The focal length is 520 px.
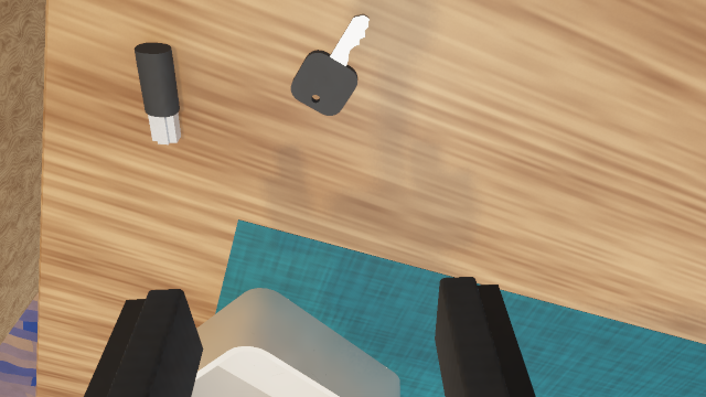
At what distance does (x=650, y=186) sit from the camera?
0.263 metres

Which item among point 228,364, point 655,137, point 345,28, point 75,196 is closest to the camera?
point 345,28

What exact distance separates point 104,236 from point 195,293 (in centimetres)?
6.4

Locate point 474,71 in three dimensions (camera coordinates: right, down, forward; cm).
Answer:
(5.4, -5.7, 23.0)

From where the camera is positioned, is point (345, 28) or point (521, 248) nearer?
point (345, 28)

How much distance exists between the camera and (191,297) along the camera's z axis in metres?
0.324

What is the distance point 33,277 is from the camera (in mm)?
892

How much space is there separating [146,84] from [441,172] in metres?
0.145

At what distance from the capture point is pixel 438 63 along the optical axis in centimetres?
22.9

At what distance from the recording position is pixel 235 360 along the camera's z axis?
355 mm

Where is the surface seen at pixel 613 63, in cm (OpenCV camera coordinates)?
(11.4, -5.9, 22.6)

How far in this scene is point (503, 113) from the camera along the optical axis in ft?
0.793

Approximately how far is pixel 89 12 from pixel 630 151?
25.6cm

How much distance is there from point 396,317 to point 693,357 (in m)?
0.200

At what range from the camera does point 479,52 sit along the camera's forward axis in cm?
22.5

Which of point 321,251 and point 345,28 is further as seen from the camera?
point 321,251

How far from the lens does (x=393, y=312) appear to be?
1.067 ft
